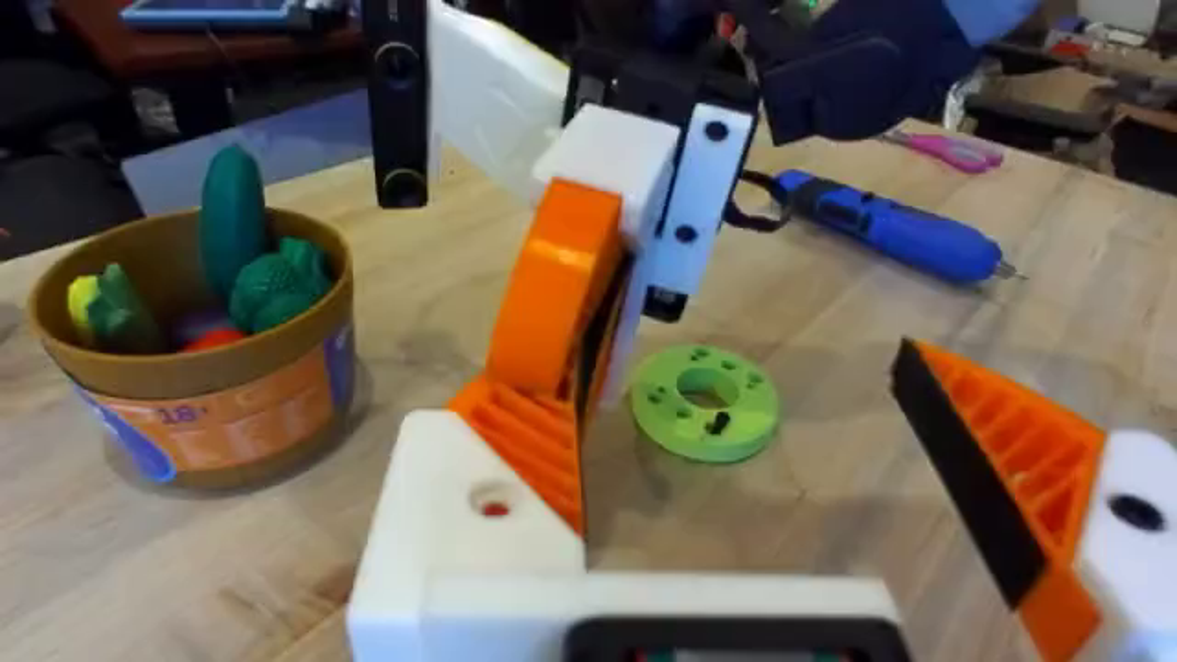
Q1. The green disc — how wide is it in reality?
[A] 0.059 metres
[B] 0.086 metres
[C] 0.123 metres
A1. B

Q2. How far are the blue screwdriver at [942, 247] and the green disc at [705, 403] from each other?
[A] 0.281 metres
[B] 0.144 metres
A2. A

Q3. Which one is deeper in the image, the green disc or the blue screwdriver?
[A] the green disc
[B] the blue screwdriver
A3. B

